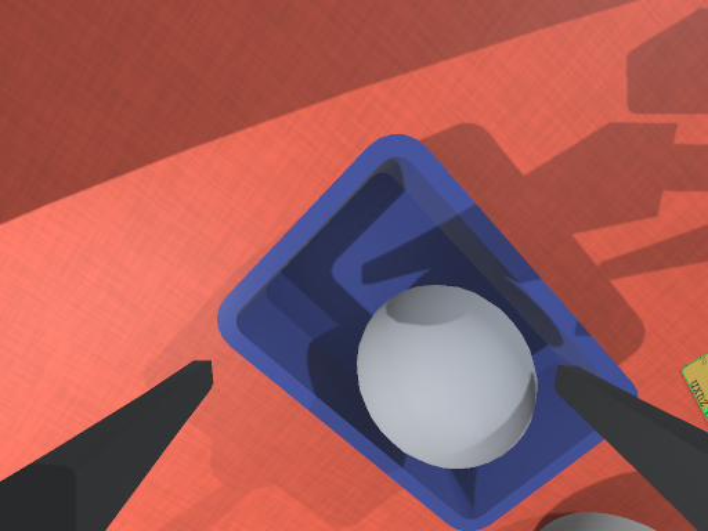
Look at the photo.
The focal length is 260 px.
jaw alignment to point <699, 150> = right by 160 mm; up by 80 mm
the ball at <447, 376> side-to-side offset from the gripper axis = right by 18 mm
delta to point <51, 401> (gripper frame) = left by 178 mm; down by 54 mm; forward by 56 mm
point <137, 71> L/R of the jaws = left
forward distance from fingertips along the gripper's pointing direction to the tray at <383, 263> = 57 mm
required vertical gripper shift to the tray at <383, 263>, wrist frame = up by 25 mm
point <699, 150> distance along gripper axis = 63 mm
